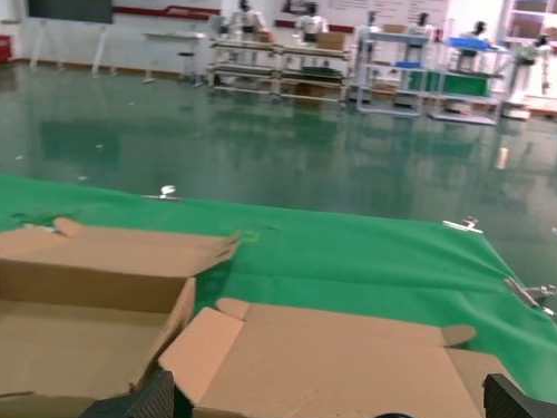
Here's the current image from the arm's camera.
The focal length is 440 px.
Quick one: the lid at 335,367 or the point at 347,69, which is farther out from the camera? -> The point at 347,69.
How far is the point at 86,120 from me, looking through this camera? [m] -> 4.59 m.
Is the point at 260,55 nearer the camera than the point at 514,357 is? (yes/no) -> No.
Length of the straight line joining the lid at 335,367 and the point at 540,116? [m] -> 7.27 m.
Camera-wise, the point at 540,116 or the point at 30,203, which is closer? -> The point at 30,203.
